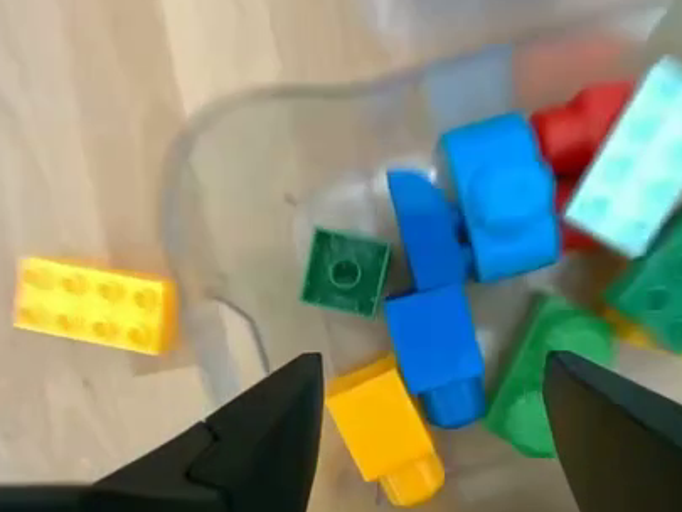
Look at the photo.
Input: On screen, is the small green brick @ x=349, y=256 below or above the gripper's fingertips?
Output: above
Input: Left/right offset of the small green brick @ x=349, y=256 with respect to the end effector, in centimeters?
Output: left: 2.3 cm
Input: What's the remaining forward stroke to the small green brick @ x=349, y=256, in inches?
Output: approximately 4.5 in
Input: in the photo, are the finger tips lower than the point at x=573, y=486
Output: nope
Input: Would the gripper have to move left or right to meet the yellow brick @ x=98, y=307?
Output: left
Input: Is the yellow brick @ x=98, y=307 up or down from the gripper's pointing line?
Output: down
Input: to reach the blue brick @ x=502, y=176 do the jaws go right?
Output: yep
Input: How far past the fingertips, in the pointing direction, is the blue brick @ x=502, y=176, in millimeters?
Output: approximately 95 mm
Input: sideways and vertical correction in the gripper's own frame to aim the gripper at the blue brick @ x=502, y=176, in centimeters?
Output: right: 3.2 cm; up: 2.3 cm
